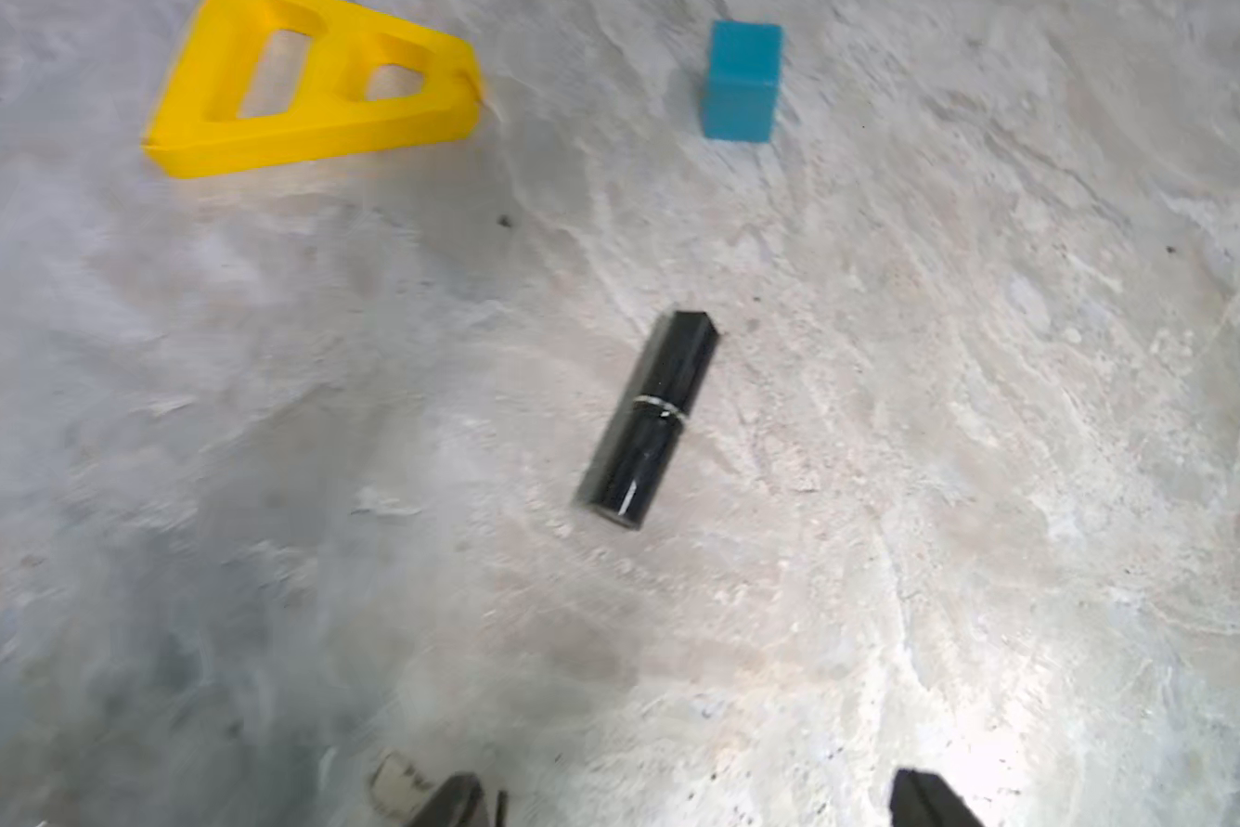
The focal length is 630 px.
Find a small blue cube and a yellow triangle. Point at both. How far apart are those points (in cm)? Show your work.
Small blue cube: pixel (743, 44), depth ≈ 25.3 cm
Yellow triangle: pixel (199, 141), depth ≈ 25.4 cm
Gap in the image plane ≈ 22.5 cm
Depth gap = 25.4 - 25.3 = 0.1 cm
Straight-line distance = √(gap in the image plane² + depth gap²) = √(22.5² + 0.1²) = 22.5 cm
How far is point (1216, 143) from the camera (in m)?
0.28
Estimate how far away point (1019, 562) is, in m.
0.22
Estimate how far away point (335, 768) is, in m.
0.20
